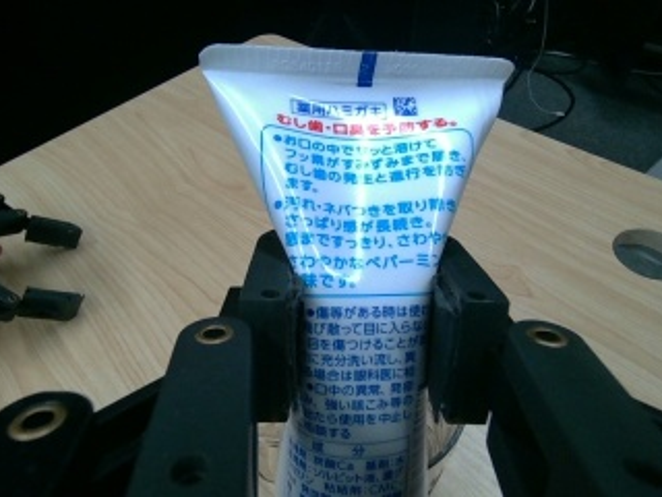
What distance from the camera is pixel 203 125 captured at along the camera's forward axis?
0.499 meters

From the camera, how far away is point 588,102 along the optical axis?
161.0 cm

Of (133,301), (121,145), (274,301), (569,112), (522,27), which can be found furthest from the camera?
(522,27)

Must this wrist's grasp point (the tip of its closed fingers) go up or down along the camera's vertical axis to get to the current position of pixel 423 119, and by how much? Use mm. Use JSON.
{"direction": "up", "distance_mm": 32}

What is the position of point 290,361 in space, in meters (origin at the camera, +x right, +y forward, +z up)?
(-0.007, 0.079, -0.020)

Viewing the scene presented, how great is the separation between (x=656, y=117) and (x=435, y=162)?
6.000 feet

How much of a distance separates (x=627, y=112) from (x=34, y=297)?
5.928 feet

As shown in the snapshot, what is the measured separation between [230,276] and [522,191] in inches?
10.02

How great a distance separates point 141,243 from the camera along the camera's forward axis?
0.386 metres

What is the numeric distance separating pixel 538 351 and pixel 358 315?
3.1cm

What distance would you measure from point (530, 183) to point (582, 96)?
1525mm

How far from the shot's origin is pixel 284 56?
0.085 m

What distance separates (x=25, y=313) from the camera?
0.307 m

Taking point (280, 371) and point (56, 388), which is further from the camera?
point (56, 388)

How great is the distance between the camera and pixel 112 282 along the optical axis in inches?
14.16

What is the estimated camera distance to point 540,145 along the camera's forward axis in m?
0.425

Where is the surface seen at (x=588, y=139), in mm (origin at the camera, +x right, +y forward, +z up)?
(836, 1478, 353)

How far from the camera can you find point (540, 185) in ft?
1.281

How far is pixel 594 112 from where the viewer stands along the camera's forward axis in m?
1.566

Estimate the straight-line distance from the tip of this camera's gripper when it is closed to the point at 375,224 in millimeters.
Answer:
29

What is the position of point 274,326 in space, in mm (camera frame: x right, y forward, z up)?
(-10, 75, -13)

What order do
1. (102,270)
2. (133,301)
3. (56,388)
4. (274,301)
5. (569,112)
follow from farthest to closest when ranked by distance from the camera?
(569,112)
(102,270)
(133,301)
(56,388)
(274,301)

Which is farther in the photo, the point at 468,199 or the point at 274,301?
the point at 468,199

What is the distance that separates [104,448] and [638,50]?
186.8 centimetres

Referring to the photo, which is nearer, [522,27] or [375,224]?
[375,224]

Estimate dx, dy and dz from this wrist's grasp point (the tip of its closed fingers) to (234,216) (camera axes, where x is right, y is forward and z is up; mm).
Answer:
(-91, 285, 35)

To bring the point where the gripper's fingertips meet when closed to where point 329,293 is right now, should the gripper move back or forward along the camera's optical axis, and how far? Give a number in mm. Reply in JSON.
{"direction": "back", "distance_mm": 27}
